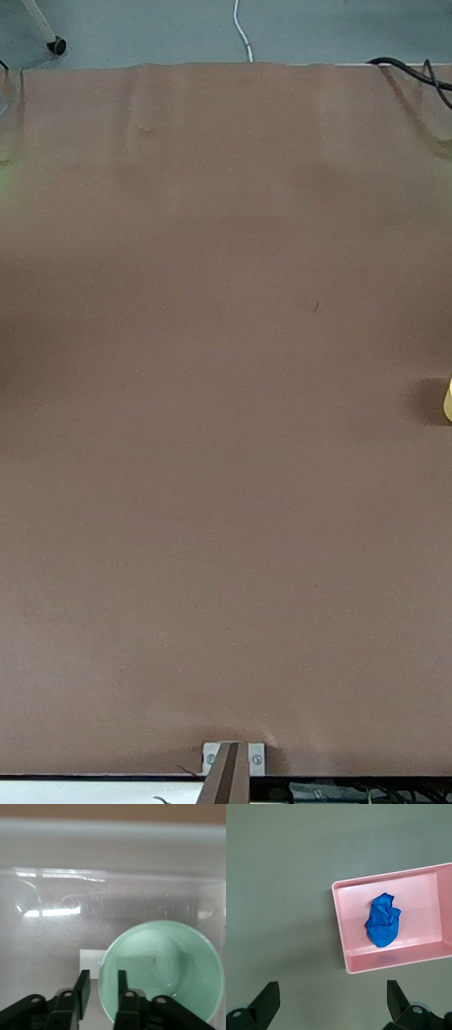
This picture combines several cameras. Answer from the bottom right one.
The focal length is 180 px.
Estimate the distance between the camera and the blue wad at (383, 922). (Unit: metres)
The camera is 0.525 m from the blue wad at (383, 922).

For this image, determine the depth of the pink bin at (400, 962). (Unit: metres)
Maybe 0.487 m.

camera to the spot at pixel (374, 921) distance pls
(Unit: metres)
0.535 m or so.

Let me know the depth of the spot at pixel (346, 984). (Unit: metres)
0.584 m.

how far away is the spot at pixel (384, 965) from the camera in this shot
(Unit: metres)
The depth is 0.486 m.

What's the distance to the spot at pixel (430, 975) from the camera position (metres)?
I'd say 0.575 m.

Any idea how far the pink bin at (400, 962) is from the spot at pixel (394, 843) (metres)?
I'd say 0.334 m.

